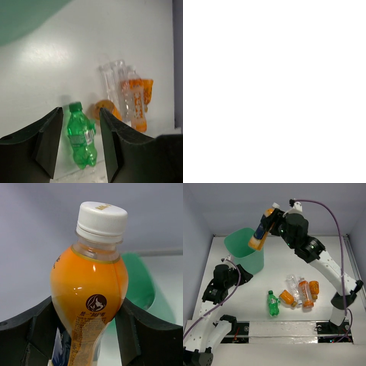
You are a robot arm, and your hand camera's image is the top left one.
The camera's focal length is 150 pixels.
Considering the bin near (2, 19) and the green bottle near (81, 139), the one nearest the gripper tips turns out to be the green bottle.
